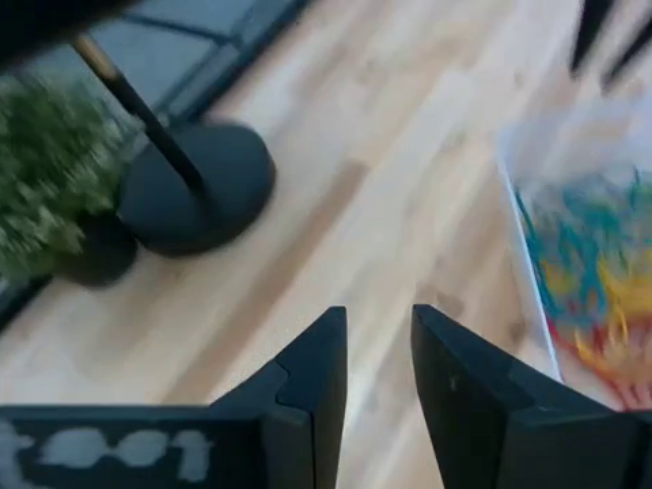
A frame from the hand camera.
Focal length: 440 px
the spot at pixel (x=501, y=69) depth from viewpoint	0.43 m
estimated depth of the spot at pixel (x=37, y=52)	0.25 m
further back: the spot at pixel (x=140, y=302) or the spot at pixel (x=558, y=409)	the spot at pixel (x=140, y=302)
